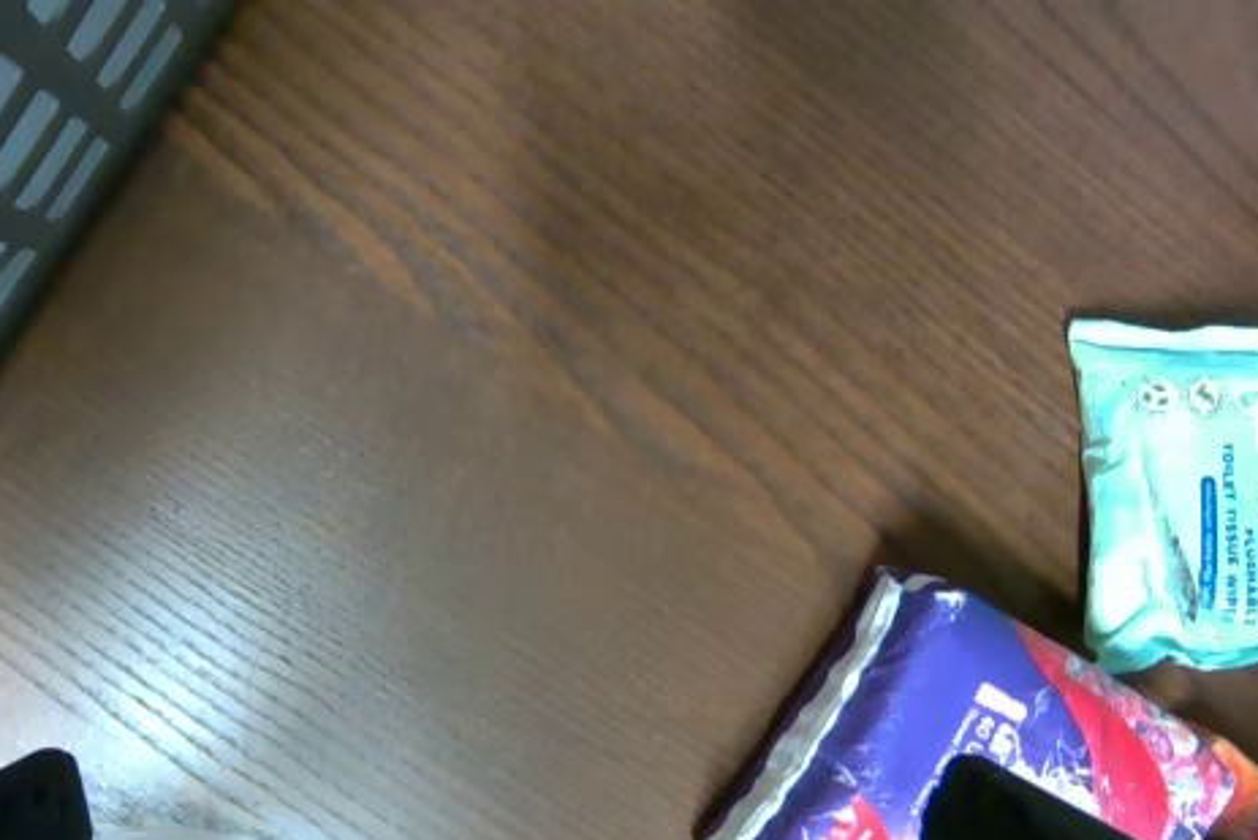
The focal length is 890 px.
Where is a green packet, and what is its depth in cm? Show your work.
Position in the image: (1205, 395)
Edges: (1194, 666), (1213, 327)
Span in pixels = √((1213 - 1194)² + (666 - 327)²) = 340 px
Actual span ≈ 11.9 cm
Distance from the camera = focal length · actual span / span in pixels = 890 · 11.9 / 340 = 31.1 cm
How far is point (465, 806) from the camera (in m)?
0.32
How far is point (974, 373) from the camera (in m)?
0.32
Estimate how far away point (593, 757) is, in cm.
31.7
